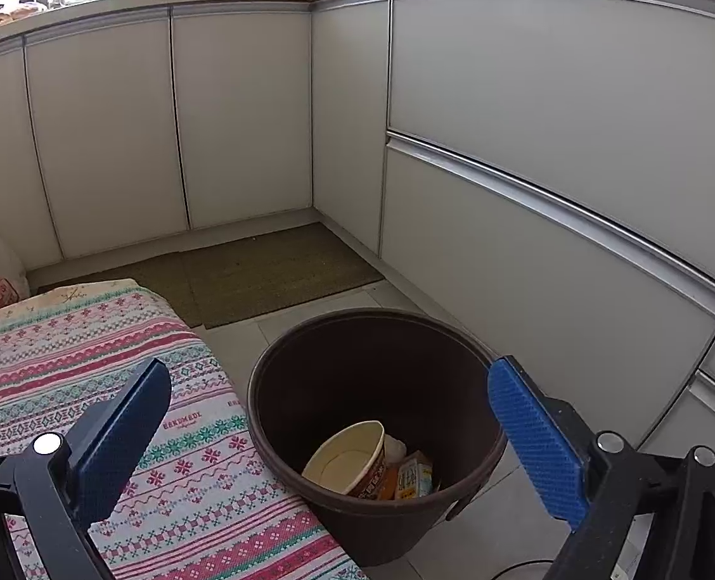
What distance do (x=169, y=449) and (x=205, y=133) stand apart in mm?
892

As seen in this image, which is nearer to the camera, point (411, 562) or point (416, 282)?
point (411, 562)

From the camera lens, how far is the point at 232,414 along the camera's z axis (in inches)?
13.30

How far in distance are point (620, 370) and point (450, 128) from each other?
1.687 ft

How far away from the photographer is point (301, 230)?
4.152 ft

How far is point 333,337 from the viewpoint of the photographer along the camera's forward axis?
1.420 feet

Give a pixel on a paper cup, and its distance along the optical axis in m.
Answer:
(351, 458), 0.430 m

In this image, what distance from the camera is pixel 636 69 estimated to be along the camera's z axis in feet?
1.117

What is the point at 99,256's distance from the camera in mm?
940

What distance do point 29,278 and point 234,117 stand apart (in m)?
0.767

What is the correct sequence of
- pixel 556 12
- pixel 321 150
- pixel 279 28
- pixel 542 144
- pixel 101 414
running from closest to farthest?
1. pixel 101 414
2. pixel 556 12
3. pixel 542 144
4. pixel 279 28
5. pixel 321 150

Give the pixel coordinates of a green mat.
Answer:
[256,277]

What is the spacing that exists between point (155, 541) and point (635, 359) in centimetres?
61.5

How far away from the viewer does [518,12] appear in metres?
0.451

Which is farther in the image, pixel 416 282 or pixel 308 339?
pixel 416 282

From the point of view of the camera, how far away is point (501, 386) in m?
0.101

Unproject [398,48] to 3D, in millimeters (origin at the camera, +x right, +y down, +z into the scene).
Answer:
(93, -501, 705)

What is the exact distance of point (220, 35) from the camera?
32.25 inches

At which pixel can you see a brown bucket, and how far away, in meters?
(376,397), 0.514 meters

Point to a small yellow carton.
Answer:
(414, 477)

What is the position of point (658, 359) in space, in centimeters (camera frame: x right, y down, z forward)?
(43.0, 11.1, 43.2)
